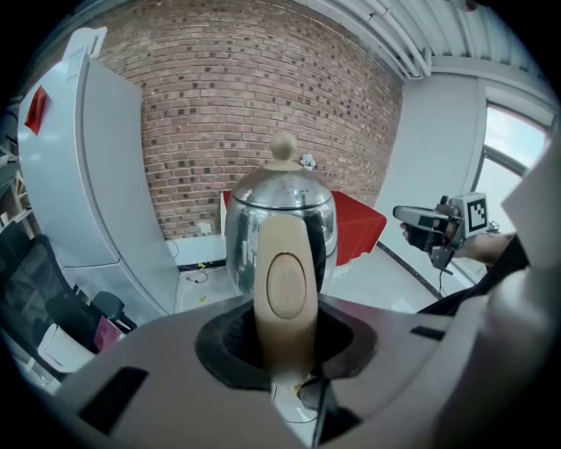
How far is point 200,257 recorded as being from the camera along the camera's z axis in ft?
3.653

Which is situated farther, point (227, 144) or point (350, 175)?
point (350, 175)

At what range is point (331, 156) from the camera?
1158 mm

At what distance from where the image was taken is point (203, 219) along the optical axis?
3.310ft

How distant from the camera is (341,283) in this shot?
1.254 meters

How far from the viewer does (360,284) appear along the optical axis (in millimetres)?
1252

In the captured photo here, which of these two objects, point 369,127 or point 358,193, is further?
point 358,193

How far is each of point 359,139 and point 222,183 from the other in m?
1.456

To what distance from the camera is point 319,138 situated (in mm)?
1021

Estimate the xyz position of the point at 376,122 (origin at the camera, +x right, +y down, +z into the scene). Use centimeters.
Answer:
(109.9, -121.6, 111.2)

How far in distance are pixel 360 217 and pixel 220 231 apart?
1.149 meters

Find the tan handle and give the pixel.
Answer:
[285, 281]

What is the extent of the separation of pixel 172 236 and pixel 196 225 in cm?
25.6

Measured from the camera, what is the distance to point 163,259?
31.60 inches

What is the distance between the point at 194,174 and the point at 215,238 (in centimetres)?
58.3

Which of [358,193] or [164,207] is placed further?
[358,193]

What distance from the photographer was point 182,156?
2.343 feet

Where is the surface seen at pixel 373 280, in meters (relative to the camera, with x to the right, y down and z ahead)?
(1.071, 0.642, 1.308)
